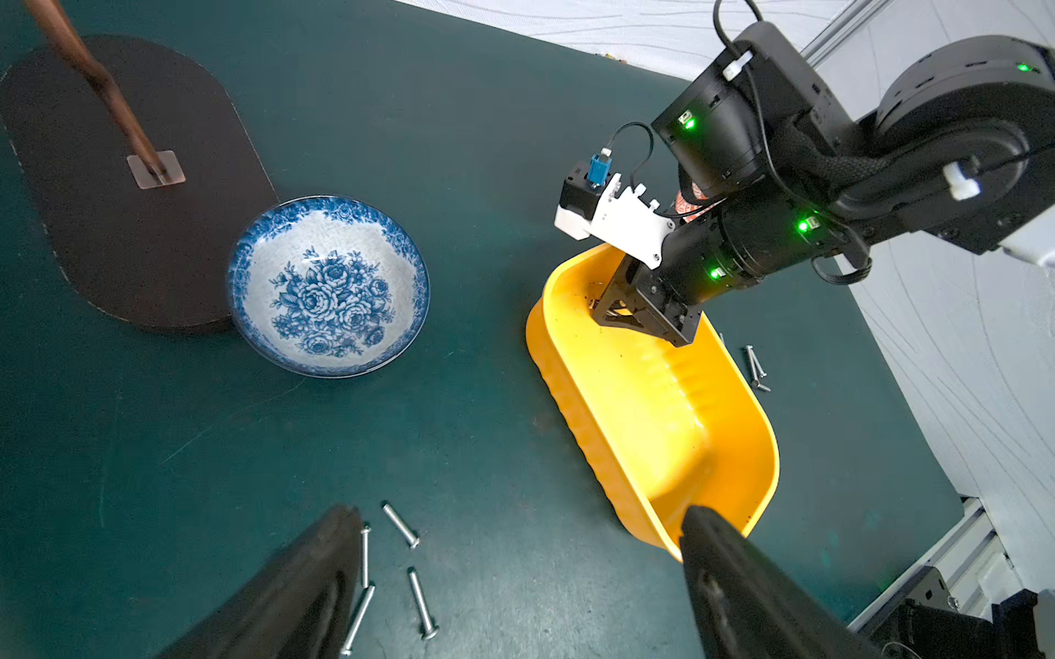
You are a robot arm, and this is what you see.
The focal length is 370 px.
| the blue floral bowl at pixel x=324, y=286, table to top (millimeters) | 52 |
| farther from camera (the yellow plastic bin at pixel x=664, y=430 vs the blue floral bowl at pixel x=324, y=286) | yellow plastic bin |
